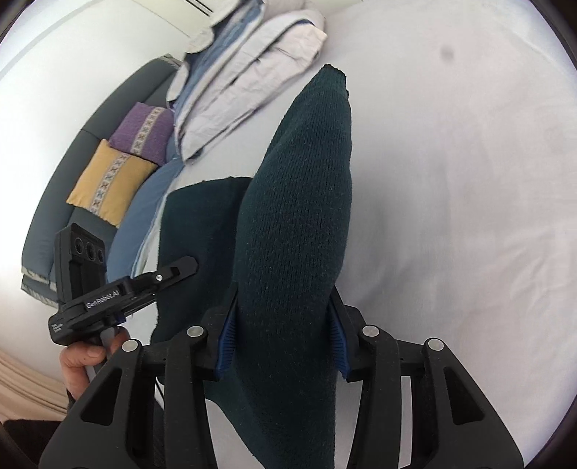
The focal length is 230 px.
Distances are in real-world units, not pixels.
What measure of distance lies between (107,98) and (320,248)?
181.8cm

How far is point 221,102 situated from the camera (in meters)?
0.629

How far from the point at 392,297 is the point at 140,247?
2.924ft

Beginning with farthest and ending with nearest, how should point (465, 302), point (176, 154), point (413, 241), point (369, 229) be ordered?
point (176, 154), point (369, 229), point (413, 241), point (465, 302)

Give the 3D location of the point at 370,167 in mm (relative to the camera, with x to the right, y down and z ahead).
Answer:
(102, -83, 262)

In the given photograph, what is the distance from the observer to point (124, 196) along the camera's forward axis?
3.256 ft

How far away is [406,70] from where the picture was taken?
0.279 m

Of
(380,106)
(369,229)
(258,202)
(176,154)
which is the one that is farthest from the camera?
(176,154)

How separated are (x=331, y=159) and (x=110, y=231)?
4.655 feet

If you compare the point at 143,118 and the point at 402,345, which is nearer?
the point at 402,345

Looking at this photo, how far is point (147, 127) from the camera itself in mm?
1060

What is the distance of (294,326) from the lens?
93 mm

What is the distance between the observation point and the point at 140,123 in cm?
104.6

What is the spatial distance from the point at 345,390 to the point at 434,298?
0.114 meters

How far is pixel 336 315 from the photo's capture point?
93mm

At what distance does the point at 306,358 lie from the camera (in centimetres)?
9.2

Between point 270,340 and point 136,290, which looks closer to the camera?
point 270,340

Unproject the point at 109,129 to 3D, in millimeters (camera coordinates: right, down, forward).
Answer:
(-1161, -687, 1023)

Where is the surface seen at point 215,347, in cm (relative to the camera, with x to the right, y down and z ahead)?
(-2.6, 4.0, 7.1)

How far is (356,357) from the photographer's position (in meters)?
0.069

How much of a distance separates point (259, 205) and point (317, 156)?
35 millimetres

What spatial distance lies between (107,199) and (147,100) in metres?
0.802

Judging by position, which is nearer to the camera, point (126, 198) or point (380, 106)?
point (380, 106)
